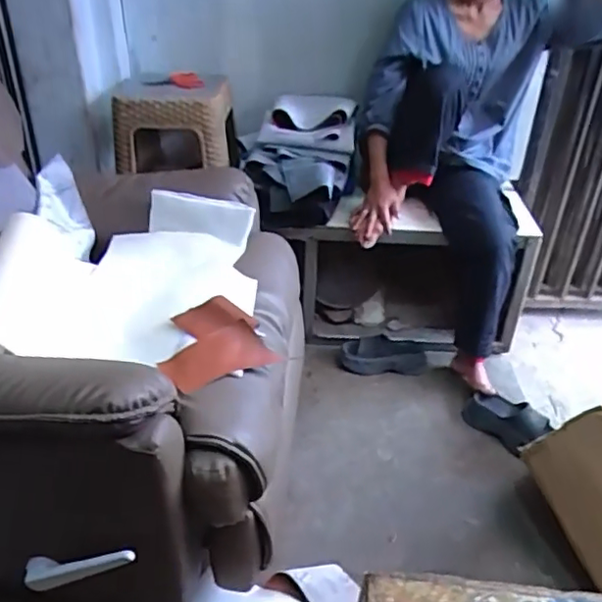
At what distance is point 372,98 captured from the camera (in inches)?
60.40

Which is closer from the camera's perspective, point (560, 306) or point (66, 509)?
point (66, 509)

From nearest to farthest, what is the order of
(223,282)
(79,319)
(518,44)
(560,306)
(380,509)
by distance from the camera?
(79,319) < (223,282) < (380,509) < (518,44) < (560,306)

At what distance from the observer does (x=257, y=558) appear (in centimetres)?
103.5

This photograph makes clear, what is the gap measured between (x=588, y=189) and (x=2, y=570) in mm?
2098

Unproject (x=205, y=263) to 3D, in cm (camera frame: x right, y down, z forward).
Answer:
(-19.3, -7.6, 119.8)

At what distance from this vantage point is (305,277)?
166.6 cm

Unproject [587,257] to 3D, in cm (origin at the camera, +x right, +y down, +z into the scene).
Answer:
(104.8, -15.9, 217.0)

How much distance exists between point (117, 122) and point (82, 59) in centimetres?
31.5

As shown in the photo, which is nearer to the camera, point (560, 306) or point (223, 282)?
point (223, 282)

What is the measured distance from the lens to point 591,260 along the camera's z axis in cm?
217.8

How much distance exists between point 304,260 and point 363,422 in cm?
45.3

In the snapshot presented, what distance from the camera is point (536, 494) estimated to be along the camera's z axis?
1287 millimetres

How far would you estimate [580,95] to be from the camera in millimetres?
2009

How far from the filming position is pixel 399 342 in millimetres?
1705

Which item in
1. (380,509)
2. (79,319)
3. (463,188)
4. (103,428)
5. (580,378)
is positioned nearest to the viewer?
(103,428)

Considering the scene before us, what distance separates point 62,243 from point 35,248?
3.06 inches

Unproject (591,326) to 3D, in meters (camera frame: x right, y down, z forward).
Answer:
(1.066, 0.092, 2.177)

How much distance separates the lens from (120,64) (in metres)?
1.48

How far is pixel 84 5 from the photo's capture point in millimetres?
1428

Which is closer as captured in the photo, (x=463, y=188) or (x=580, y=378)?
(x=463, y=188)

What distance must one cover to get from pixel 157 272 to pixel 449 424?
0.83 metres

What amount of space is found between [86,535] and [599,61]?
6.459 ft
